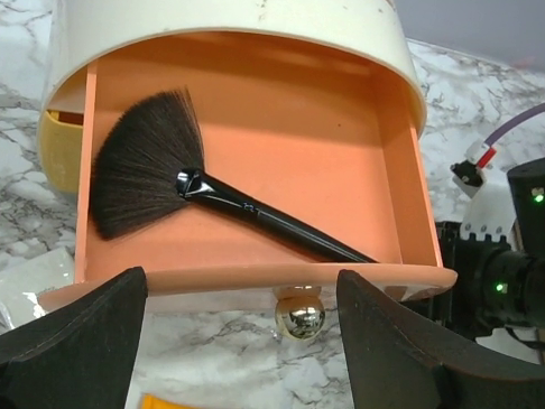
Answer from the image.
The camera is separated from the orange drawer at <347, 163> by 278 mm.
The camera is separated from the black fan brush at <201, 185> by 219 mm.
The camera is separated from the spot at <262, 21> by 187 mm.
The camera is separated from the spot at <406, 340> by 85 mm.
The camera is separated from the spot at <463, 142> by 627 mm.
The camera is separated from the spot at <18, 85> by 393 mm.
